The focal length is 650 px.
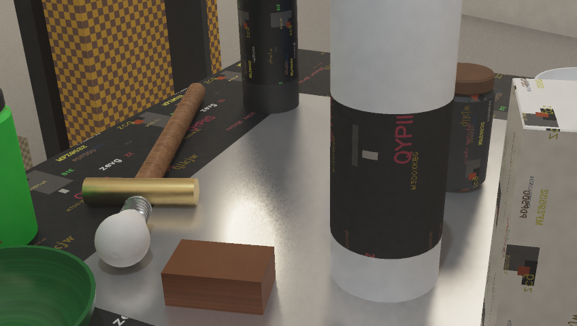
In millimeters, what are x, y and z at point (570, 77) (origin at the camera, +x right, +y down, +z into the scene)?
(378, -115, 873)

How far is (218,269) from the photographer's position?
19.30 inches

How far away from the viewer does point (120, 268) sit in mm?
548

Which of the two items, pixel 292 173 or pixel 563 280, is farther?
pixel 292 173

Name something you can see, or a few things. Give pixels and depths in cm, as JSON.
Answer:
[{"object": "bulb", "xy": [124, 233], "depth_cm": 52.6}, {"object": "block", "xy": [220, 276], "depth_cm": 48.2}, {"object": "hammer", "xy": [154, 166], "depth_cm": 66.9}]

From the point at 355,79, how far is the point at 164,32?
84.07 inches

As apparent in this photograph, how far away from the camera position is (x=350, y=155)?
458 millimetres

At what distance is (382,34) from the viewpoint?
40.9 cm

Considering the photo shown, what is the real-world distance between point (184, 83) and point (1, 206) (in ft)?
5.785

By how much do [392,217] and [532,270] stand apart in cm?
13.3

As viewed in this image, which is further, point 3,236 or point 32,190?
point 32,190

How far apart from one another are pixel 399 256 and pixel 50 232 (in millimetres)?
327

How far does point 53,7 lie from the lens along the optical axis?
83.53 inches

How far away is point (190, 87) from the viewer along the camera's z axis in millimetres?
884

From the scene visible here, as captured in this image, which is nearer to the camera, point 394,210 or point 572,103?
point 572,103

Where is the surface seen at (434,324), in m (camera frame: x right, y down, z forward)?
(0.106, 0.118, 0.473)

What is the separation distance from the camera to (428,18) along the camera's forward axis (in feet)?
1.327

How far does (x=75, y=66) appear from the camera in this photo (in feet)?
7.161
